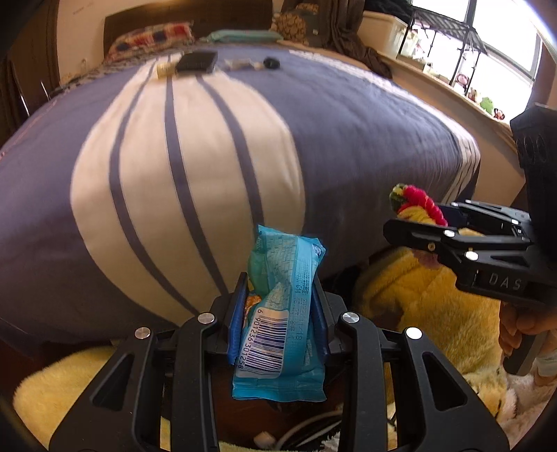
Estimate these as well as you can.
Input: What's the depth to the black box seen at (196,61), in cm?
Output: ~28.2 cm
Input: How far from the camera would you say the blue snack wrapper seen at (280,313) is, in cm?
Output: ~8.6 cm
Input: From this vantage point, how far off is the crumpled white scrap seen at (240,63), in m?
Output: ~0.323 m
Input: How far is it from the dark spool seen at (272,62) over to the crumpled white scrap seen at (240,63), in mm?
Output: ~62 mm
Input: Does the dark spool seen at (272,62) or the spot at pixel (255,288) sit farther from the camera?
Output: the dark spool seen at (272,62)
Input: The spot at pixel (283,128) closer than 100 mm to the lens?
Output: nope
